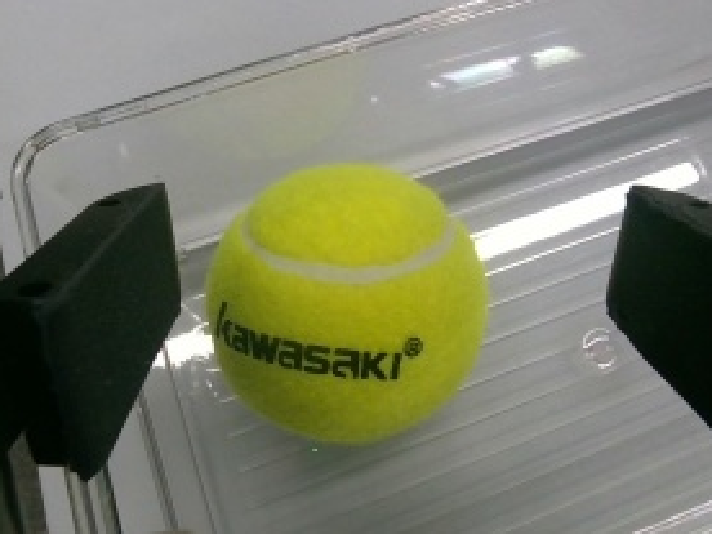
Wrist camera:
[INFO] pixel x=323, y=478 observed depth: 6.4 inches.
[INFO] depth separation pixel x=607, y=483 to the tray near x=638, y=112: 1.4 inches.
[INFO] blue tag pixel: Not in this picture.
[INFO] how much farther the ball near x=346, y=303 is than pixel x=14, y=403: 1.6 inches.
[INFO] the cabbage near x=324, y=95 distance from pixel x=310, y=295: Not found.
